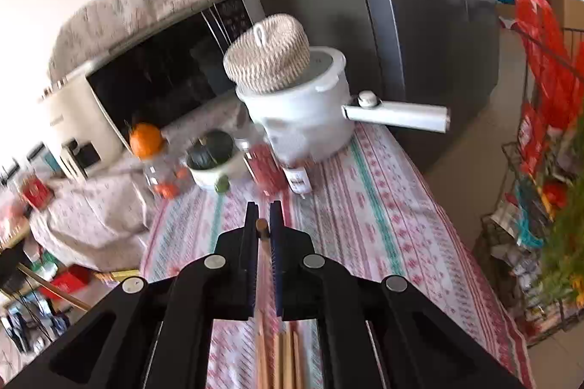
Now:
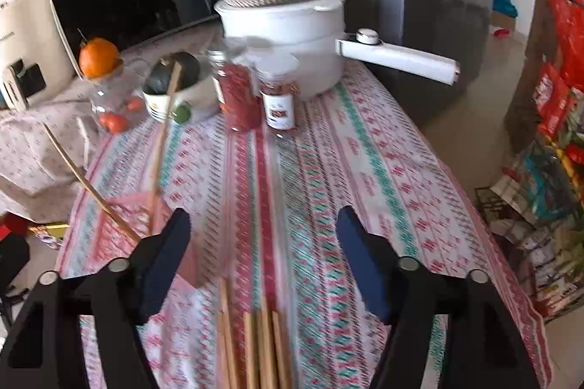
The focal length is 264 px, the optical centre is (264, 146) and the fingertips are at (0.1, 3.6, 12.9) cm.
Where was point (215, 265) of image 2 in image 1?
[255, 302]
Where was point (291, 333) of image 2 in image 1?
[306, 347]
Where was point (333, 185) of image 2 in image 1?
[342, 236]
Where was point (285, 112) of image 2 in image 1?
[302, 181]
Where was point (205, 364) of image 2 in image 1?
[246, 370]
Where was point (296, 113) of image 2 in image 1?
[312, 178]
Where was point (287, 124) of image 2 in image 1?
[305, 189]
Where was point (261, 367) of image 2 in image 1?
[284, 371]
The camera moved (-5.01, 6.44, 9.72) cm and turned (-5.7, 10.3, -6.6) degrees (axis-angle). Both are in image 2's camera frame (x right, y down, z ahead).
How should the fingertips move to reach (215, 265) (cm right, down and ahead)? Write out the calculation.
Same point in image 1: (255, 302)
Lens distortion: significant, but it mostly cancels in the depth
Corrected for the turn = (255, 302) rotated by (5.7, -10.3, 6.6) degrees = (192, 267)
Disparity in x = 192 − 215 = -23 px
Pixels from centre = 192 − 264 = -72 px
Depth = (focal length × move right − pixels from centre × move ahead) / disparity = (264 × (-5.01) − (-72) × 9.72) / (-23) = (-1322.64 − (-699.84)) / (-23) = -622.8 / (-23) = 27.1 cm
Right of the camera ≈ -5.4 cm
Down from the camera ≈ 13.3 cm
From the fingertips = (right, down, depth) − fingertips = (-5.4, 13.3, 27.1) − (0.1, 3.6, 12.9) = (-5.5, 9.7, 14.2) cm
If I closed now, would that point be between the fingertips? no
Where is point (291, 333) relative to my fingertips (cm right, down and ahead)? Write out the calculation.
Same point in image 1: (306, 347)
Lens distortion: significant, but it mostly cancels in the depth
Corrected for the turn = (306, 347) rotated by (5.7, -10.3, 6.6) degrees = (237, 308)
Disparity in x = 237 − 291 = -54 px
Pixels from centre = 237 − 264 = -27 px
Depth = (focal length × move right − pixels from centre × move ahead) / disparity = (264 × (-5.01) − (-27) × 9.72) / (-54) = (-1322.64 − (-262.44)) / (-54) = -1060.2 / (-54) = 19.6 cm
Right of the camera ≈ 2.5 cm
Down from the camera ≈ 17.1 cm
From the fingertips = (right, down, depth) − fingertips = (2.5, 17.1, 19.6) − (0.1, 3.6, 12.9) = (2.4, 13.5, 6.7) cm
If I closed now, would that point be between the fingertips? no
